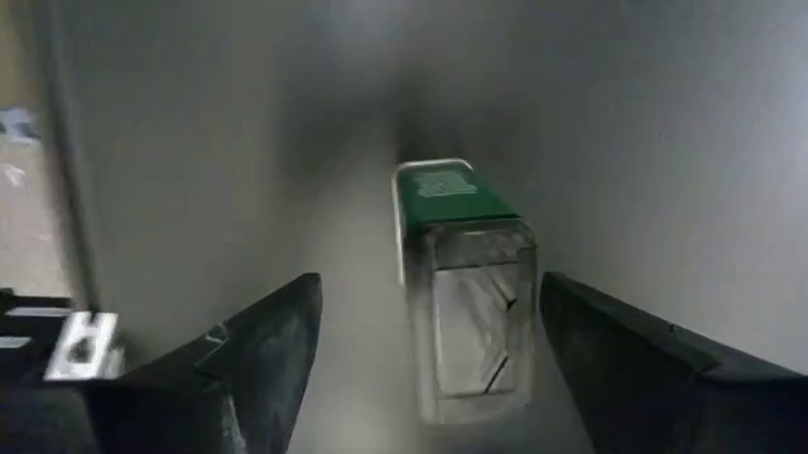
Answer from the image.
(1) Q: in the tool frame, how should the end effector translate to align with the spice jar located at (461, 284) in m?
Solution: 0.005 right / 0.004 up
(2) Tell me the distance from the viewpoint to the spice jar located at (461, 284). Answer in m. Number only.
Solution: 0.106
